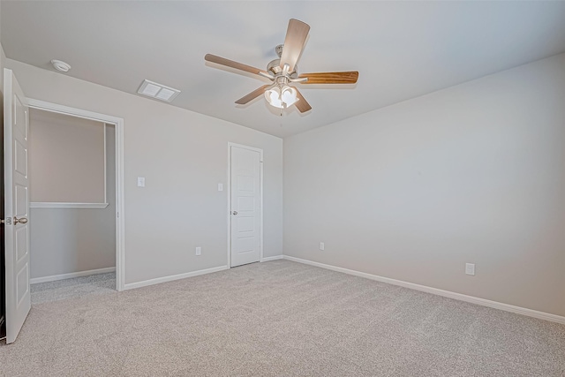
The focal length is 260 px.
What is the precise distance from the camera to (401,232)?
347cm

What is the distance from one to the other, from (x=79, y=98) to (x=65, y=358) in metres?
2.59

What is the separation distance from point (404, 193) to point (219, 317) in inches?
105

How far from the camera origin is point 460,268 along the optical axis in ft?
9.73

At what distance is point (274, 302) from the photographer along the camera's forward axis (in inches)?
112

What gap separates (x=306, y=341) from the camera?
2.06 metres

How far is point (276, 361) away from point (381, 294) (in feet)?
5.87

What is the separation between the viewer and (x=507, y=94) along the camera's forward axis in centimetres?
271

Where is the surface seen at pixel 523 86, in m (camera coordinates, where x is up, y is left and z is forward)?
(1.02, -2.40, 2.62)

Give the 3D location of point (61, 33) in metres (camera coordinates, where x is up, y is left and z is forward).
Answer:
(1.26, 1.79, 2.13)

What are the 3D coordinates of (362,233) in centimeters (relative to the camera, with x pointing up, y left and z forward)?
(-67, -119, 391)

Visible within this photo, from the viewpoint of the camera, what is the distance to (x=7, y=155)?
2.01 m

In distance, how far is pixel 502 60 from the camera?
253cm

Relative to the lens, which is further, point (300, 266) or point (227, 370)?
point (300, 266)

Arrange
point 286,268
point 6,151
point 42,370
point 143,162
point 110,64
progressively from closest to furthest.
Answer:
1. point 42,370
2. point 6,151
3. point 110,64
4. point 143,162
5. point 286,268

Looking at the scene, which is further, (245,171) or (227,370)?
(245,171)

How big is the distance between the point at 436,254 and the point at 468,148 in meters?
1.28

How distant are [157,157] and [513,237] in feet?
13.8

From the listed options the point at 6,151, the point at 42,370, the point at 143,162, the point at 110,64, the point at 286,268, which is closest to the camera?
the point at 42,370

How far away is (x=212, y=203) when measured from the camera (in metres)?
4.15

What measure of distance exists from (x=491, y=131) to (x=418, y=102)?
0.88 metres

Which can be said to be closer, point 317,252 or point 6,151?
point 6,151

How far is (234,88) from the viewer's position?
3.10 meters
